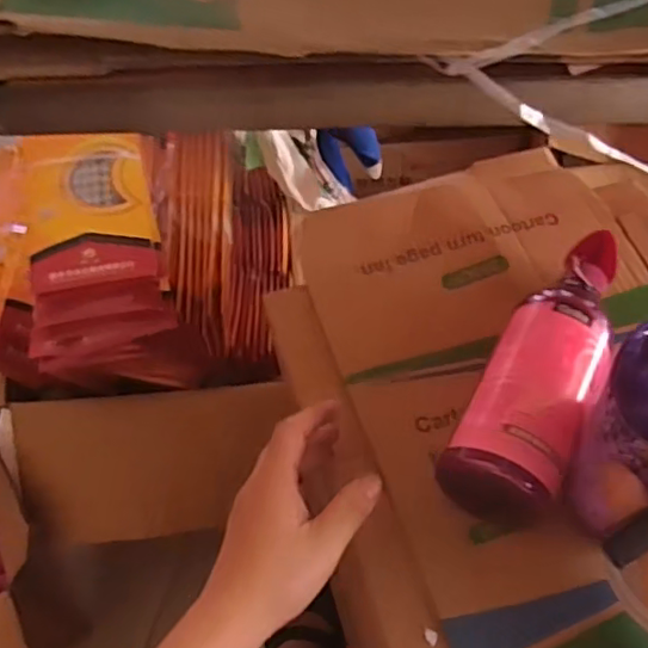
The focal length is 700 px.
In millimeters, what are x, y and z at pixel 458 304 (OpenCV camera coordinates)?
(111, -14, 557)

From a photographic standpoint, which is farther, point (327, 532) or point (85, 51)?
point (327, 532)

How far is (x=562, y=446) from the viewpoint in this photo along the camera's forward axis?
0.419 meters

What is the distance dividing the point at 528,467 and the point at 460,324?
16.2cm

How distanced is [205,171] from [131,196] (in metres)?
0.121

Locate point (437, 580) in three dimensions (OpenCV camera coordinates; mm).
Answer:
(75, 166, 437)

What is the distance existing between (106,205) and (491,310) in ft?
1.221

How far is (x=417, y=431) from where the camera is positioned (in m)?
0.498

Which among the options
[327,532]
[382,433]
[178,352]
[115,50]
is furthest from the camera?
[178,352]

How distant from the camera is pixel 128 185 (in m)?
0.705

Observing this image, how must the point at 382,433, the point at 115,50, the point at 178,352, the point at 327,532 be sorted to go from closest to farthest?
the point at 115,50 → the point at 327,532 → the point at 382,433 → the point at 178,352

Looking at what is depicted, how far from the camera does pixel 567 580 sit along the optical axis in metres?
0.438

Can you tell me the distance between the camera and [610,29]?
11.35 inches

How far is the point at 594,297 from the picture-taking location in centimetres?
51.3

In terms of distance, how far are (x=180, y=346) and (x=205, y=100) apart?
407 millimetres

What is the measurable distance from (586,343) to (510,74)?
0.213 m

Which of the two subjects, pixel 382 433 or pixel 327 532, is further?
pixel 382 433

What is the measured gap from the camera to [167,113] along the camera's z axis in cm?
35.7

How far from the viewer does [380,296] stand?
22.19 inches

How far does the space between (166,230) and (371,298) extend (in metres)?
0.285

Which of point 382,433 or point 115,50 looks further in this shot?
point 382,433

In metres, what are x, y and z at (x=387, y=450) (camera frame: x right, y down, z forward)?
(0.047, 0.091, 0.489)

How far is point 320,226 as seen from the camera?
1.909ft
